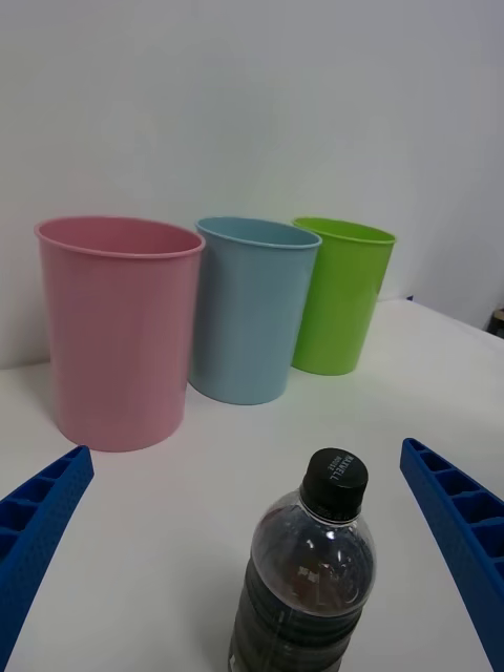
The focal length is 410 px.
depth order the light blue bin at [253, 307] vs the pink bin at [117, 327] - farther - The light blue bin
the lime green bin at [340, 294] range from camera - 24.3 inches
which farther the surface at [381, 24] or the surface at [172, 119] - The surface at [381, 24]
